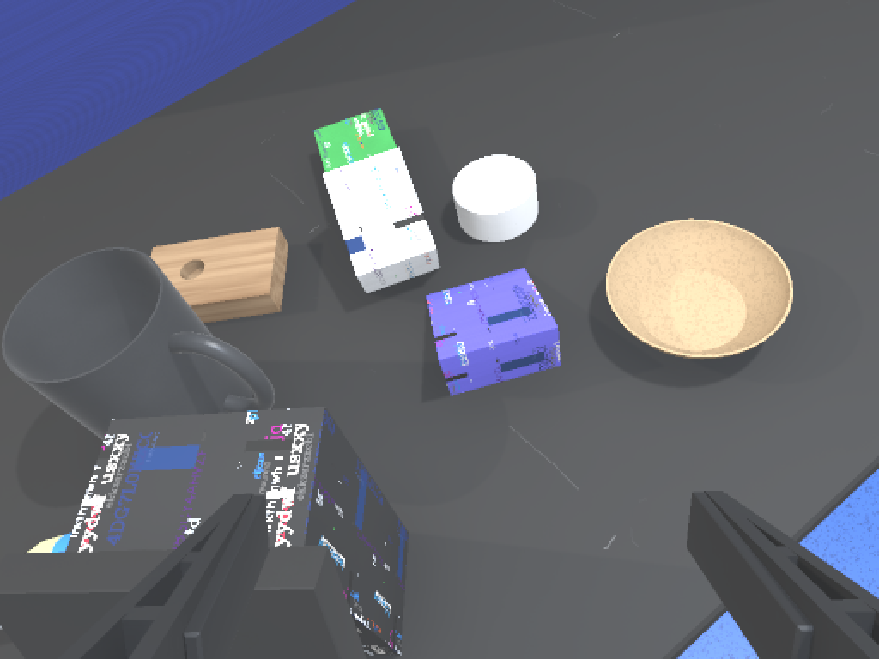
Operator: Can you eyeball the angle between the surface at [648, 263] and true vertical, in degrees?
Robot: 42°
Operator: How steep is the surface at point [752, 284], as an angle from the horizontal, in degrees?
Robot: 47°
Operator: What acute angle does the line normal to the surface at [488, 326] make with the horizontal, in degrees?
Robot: 64°
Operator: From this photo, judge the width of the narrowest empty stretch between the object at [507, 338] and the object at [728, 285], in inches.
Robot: 1.3 inches
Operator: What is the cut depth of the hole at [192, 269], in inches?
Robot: 0.4 inches
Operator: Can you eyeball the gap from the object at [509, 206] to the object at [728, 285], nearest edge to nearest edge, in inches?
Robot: 2.7 inches
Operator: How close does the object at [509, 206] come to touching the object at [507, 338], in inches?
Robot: 1.0 inches
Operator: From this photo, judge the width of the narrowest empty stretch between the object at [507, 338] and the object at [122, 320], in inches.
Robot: 3.4 inches
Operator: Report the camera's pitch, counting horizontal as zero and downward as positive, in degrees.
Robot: 53°
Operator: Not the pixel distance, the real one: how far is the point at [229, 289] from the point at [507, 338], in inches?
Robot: 7.6 inches
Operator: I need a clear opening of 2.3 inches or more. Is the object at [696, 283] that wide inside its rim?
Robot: yes
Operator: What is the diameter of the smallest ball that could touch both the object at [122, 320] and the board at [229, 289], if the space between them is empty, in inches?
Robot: 1.2 inches
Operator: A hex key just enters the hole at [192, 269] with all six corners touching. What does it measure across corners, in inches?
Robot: 0.7 inches
